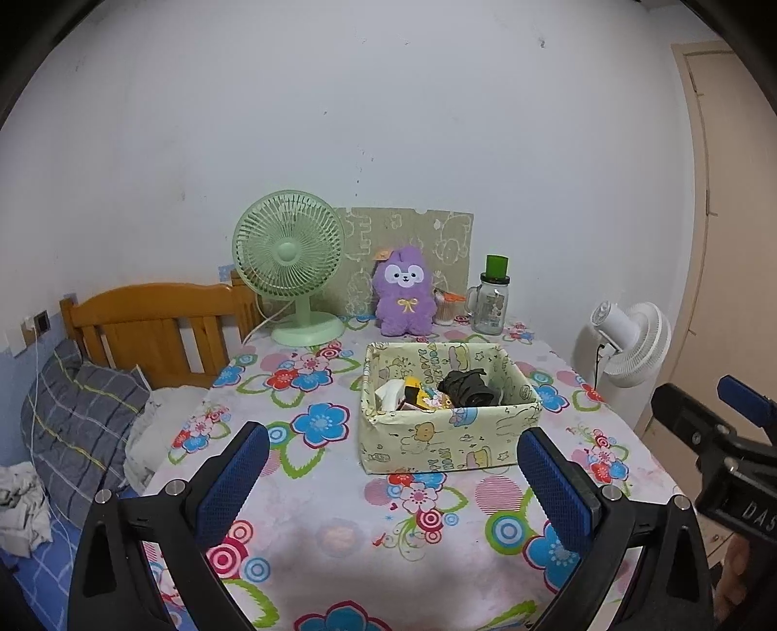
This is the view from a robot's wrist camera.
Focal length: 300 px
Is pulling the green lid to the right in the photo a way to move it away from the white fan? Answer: no
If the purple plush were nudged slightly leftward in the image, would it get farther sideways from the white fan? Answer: yes
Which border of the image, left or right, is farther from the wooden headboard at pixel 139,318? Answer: right
